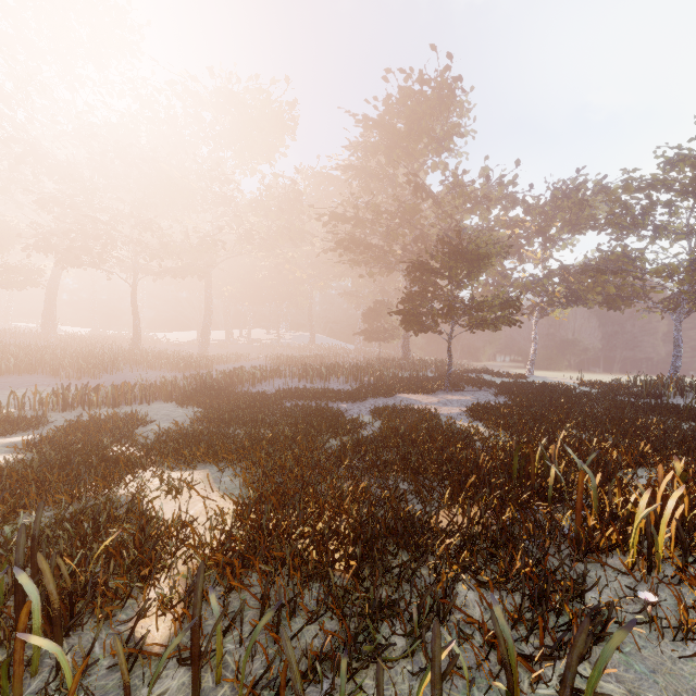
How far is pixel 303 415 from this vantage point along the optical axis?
41.3 feet

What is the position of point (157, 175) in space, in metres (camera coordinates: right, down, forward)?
(-18.68, -16.87, 34.06)

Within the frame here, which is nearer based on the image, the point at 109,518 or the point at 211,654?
the point at 211,654

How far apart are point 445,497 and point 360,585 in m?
2.32

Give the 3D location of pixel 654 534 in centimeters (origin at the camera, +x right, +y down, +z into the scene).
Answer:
(391, 238, 444)

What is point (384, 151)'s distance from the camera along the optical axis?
3247 cm

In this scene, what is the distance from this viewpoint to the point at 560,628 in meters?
3.58

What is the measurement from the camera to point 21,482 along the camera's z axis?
653 centimetres

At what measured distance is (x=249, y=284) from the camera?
217 feet

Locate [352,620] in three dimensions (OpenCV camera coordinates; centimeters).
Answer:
(5, 287, 367)

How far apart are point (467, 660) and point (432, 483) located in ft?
11.6

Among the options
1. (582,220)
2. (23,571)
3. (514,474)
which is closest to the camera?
(23,571)

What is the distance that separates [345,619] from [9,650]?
3.20 meters

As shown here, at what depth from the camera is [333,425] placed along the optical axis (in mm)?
11297

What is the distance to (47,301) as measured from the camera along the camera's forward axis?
42.2 m

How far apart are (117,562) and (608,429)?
1263 centimetres

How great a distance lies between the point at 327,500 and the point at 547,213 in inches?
1542

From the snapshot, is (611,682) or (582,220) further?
(582,220)

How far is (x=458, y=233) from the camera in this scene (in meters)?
20.3

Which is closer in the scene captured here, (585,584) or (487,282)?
(585,584)

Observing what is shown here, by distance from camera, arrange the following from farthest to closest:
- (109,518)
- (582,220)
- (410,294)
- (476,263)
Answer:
(582,220) > (410,294) > (476,263) > (109,518)

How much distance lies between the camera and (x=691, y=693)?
115 inches

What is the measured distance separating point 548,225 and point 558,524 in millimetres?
35765
